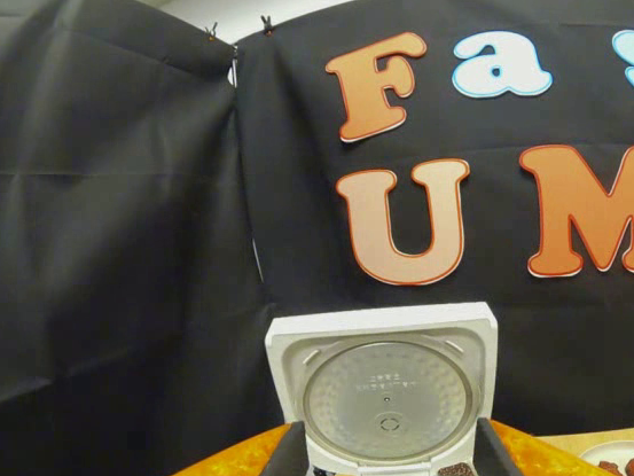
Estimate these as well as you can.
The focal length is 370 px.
**closer one? the surface at (99, 96) / the surface at (216, 201)**
The surface at (99, 96).

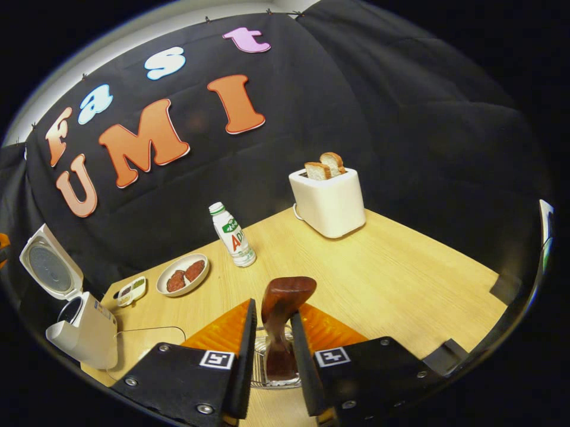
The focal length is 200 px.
**closer one? the surface at (397, 138) / the surface at (316, 171)**
The surface at (316, 171).

